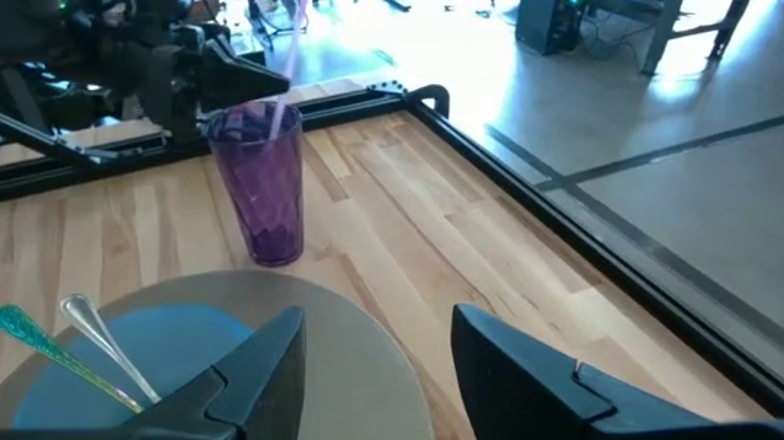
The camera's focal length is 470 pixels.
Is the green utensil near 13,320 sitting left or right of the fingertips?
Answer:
Left
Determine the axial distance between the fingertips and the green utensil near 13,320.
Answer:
21.0 cm
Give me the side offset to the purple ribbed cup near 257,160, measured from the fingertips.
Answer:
8.7 cm left
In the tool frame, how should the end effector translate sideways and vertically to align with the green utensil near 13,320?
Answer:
25.5 cm left / 11.6 cm down
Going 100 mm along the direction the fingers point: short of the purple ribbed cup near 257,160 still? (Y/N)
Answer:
Y
